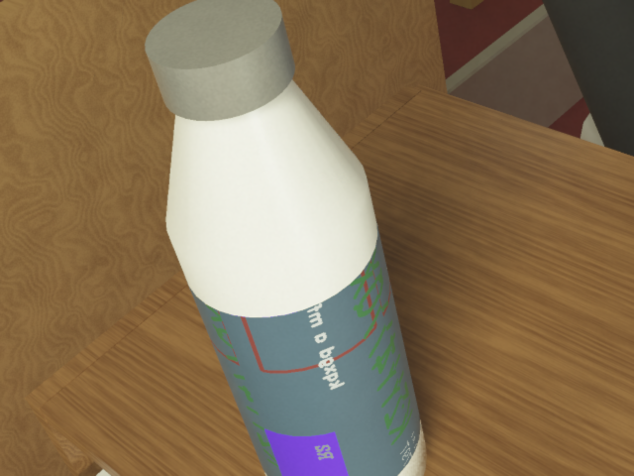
distance camera the bottle at column 282, row 250
A. 9.0 inches
B. 15.5 inches
C. 5.2 inches
D. 26.9 inches
A.
What's the distance between the surface at column 484, row 220 and the bottle at column 282, row 250?
A. 31.8 inches
B. 14.8 inches
C. 6.9 inches
D. 68.4 inches
C.
The surface at column 148, row 472 is how far from the surface at column 529, row 27?
A. 128.2 inches
B. 526.6 inches
C. 63.2 inches
D. 259.8 inches
C.
Can you see whether the surface at column 95, row 160 or the surface at column 467, row 96 is farther from the camera?
A. the surface at column 95, row 160
B. the surface at column 467, row 96
B.
Report the depth value at the surface at column 615, row 76.
A. 23.9 inches
B. 47.5 inches
C. 94.3 inches
A.
What is the distance between the surface at column 435, row 252 and the surface at column 467, row 96, measured point to point?
A. 105.9 inches
B. 55.7 inches
B.
Tell me if the surface at column 484, row 220 is farther away than the surface at column 148, row 472.
A. No
B. Yes
B.
Which of the two, the surface at column 529, row 27 or the surface at column 435, row 252, is further from the camera?
A. the surface at column 435, row 252
B. the surface at column 529, row 27
B.
